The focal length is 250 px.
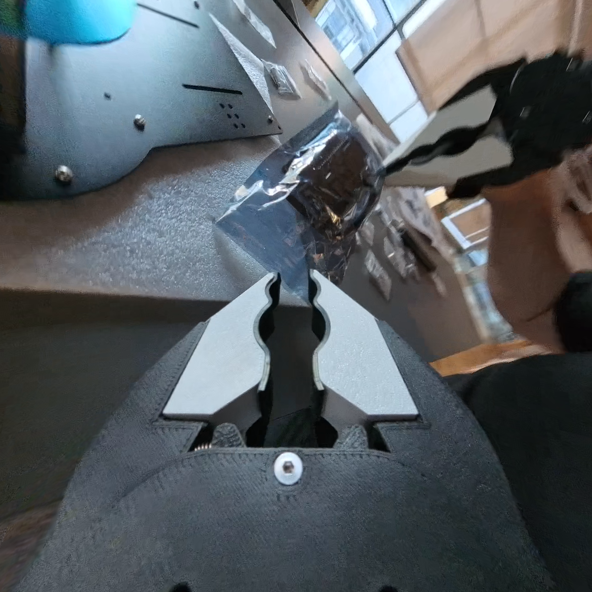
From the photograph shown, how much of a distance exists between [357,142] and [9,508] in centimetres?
25.3

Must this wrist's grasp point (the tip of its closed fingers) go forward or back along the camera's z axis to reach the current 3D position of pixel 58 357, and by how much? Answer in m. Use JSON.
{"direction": "back", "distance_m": 0.066}

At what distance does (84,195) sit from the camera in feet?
0.350

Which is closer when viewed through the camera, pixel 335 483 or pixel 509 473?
pixel 335 483

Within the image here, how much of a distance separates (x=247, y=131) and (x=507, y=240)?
31.5 cm

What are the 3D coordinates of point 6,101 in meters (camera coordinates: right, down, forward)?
(-0.098, -0.066, 0.084)

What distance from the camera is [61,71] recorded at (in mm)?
111

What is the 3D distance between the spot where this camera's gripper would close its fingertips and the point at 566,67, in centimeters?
25.5

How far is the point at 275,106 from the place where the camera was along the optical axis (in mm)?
274

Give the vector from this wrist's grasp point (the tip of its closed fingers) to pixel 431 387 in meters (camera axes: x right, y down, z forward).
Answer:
(0.039, 0.040, -0.082)

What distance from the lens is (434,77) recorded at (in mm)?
3506

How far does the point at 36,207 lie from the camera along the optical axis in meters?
0.094

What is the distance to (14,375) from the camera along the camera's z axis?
3.09 inches

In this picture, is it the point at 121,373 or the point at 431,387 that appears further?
the point at 121,373

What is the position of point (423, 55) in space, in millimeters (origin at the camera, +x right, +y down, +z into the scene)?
(1652, -3115, 3219)

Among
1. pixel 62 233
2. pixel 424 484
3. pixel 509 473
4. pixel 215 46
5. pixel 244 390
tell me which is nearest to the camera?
pixel 424 484

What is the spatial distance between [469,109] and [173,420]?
282mm

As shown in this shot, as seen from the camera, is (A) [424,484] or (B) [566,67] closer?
(A) [424,484]

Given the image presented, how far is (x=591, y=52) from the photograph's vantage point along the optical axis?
3.384 m

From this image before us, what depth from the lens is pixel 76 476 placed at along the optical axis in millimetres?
53

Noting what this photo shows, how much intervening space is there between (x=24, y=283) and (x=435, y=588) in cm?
13.3

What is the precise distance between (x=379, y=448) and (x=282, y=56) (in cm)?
46.0

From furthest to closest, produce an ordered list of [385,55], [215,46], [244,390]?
[385,55] > [215,46] > [244,390]

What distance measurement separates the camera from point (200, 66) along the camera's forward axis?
18.5cm

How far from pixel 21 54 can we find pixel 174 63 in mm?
122

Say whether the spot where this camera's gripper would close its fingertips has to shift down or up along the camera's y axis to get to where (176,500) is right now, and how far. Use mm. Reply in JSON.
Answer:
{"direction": "down", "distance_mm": 52}

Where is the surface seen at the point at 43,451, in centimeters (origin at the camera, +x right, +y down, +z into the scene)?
(-7.9, 4.9, 7.8)
